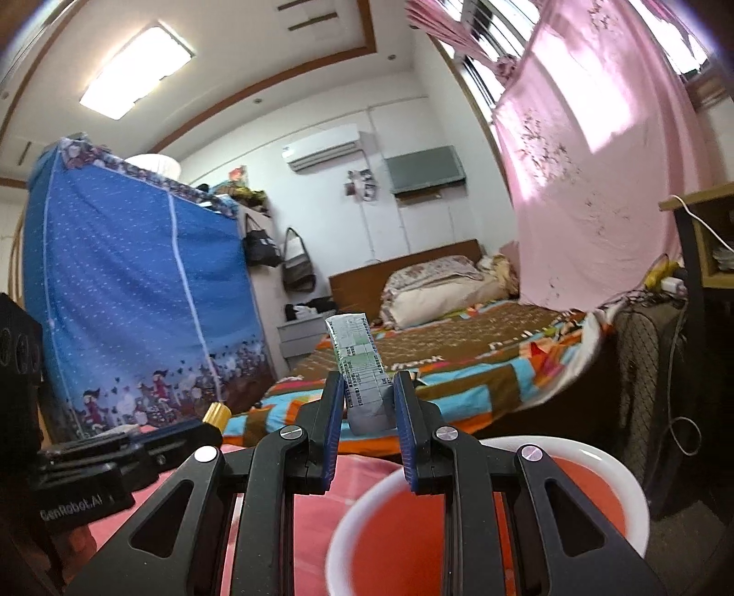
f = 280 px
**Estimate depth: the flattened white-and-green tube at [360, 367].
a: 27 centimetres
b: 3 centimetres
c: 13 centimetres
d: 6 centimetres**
c

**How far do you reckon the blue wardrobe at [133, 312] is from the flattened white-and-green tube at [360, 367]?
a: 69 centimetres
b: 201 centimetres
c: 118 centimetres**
c

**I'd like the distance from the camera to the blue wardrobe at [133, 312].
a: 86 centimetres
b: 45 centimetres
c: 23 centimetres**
a

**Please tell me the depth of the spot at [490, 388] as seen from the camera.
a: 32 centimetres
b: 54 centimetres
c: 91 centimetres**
b

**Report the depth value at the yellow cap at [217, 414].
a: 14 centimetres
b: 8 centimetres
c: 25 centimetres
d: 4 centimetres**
a

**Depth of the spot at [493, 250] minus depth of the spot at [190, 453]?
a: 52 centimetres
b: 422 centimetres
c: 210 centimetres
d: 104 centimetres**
c

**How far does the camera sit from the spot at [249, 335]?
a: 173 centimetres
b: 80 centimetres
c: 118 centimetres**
a

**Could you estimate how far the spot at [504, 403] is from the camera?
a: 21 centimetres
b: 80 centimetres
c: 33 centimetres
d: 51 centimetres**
d

